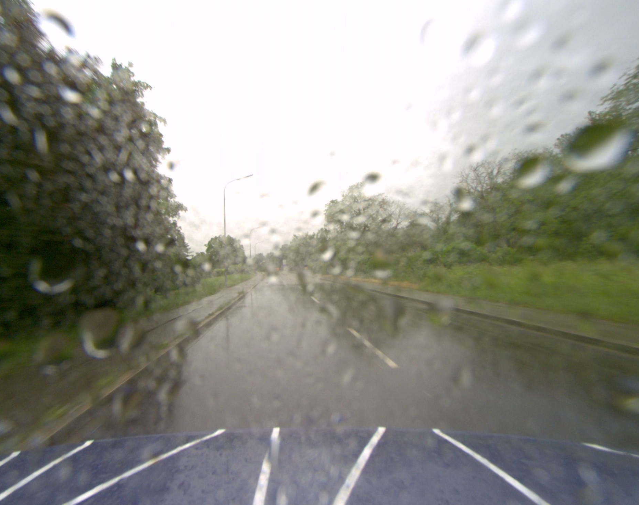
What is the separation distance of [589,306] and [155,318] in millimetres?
12014

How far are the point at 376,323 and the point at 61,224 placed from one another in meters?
7.90

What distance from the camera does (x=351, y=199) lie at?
7551 cm

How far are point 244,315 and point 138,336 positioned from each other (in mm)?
4144

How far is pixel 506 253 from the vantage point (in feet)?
66.7

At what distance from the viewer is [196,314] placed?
10061 millimetres

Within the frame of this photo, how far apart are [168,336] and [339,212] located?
6958 cm

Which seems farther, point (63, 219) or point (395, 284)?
point (395, 284)

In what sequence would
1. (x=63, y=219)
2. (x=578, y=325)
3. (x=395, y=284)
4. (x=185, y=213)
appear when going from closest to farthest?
(x=63, y=219) < (x=578, y=325) < (x=185, y=213) < (x=395, y=284)

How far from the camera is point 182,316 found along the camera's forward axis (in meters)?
9.80

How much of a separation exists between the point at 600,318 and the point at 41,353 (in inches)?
470

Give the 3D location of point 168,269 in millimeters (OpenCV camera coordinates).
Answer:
(-8385, 936, 16204)

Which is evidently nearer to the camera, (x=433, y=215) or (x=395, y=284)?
(x=395, y=284)

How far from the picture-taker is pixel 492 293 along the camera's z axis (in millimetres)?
12195

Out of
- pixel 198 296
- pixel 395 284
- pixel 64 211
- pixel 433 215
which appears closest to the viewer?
pixel 64 211

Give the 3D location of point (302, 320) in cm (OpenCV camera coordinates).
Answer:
(-61, 217, 980)

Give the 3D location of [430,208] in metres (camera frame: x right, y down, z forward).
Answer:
(26.18, -10.44, 81.44)

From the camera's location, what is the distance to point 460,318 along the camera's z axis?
10.0 m

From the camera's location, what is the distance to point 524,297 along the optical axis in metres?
11.2

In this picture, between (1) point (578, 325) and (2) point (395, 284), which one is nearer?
(1) point (578, 325)

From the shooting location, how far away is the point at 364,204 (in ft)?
243

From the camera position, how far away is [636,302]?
8432mm

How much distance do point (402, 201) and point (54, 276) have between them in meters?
71.2
